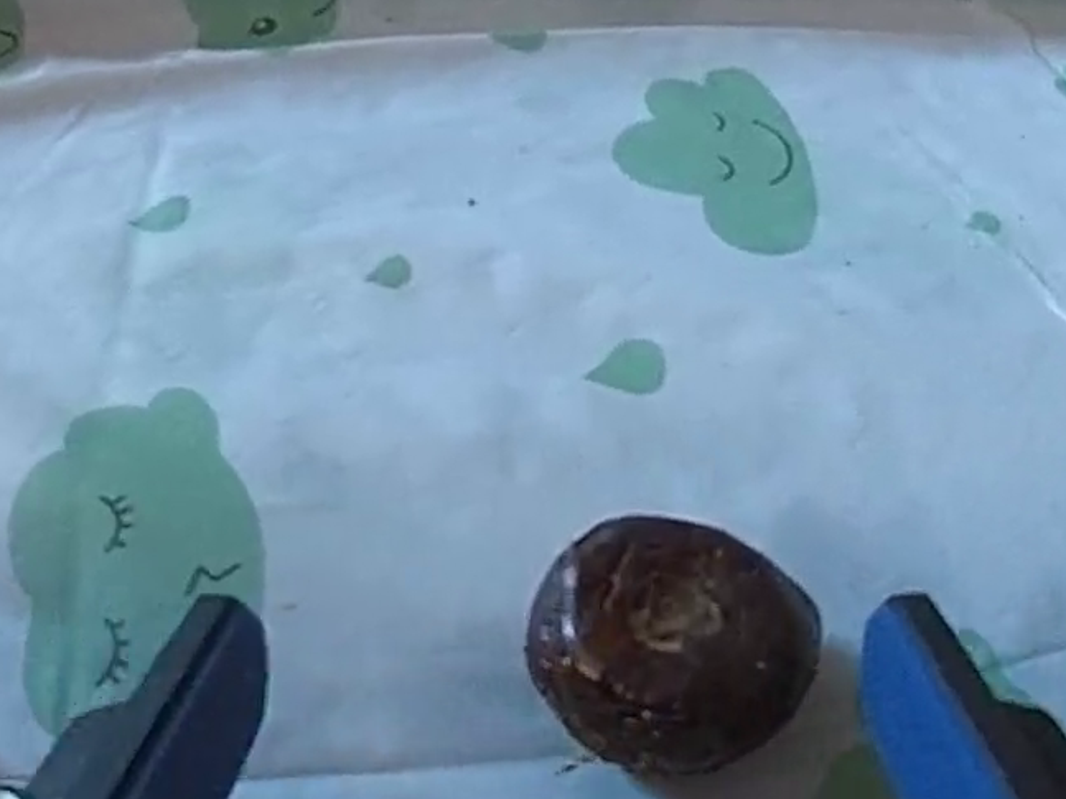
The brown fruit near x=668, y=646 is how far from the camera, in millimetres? 118 millimetres
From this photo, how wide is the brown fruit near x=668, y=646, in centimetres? 3.6 centimetres
